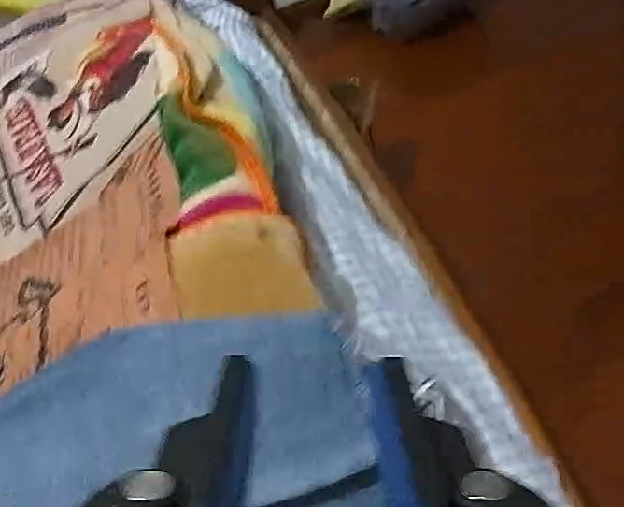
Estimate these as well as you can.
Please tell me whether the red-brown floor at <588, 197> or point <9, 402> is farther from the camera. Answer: the red-brown floor at <588, 197>
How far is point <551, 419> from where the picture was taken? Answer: around 79.1 cm
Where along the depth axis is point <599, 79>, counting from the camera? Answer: around 120.6 cm
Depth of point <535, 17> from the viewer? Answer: around 142.6 cm
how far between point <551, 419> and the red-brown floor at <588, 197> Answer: around 45.1 cm
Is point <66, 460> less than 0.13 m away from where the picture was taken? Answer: no
